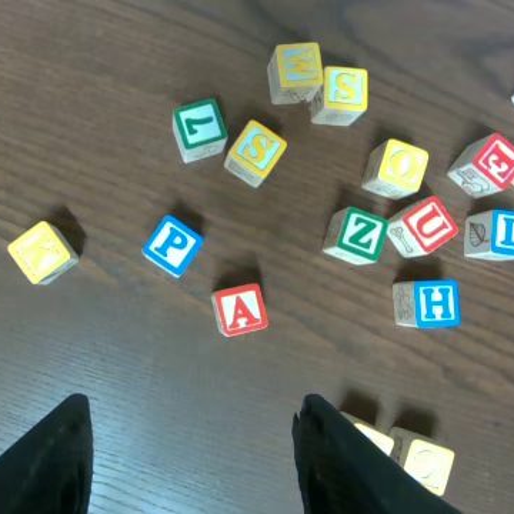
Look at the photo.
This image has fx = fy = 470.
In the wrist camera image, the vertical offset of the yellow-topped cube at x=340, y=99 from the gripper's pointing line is three centimetres up.
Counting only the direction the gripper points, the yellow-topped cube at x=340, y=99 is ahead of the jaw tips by twenty-six centimetres.
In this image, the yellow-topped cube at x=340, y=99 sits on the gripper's right.
